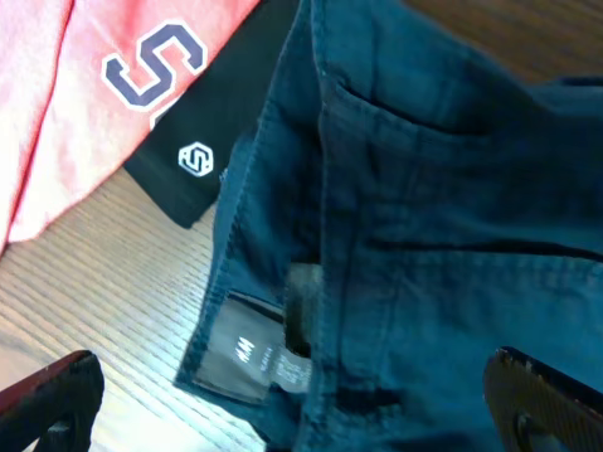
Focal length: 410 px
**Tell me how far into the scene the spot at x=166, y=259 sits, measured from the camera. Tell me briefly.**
Looks like 224 mm.

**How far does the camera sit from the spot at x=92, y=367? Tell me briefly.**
Its depth is about 91 mm.

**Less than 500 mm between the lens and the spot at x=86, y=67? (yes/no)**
Yes.

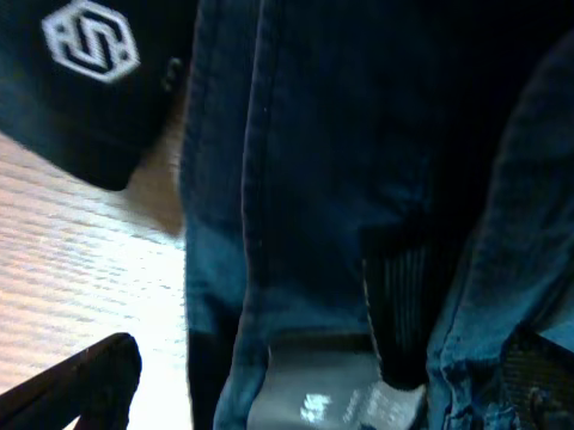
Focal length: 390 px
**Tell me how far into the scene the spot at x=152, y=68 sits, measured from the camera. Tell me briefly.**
Looks like 96 mm.

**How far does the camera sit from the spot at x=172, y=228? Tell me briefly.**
Its depth is about 125 mm.

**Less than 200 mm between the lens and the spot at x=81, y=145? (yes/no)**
Yes.

